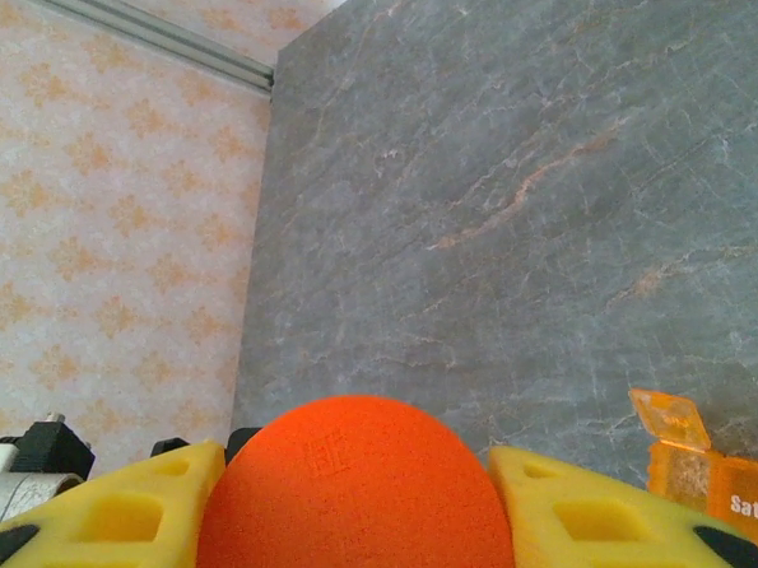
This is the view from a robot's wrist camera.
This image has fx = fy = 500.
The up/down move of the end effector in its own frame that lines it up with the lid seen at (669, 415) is 85 millimetres down.
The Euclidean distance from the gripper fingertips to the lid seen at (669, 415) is 202 millimetres.
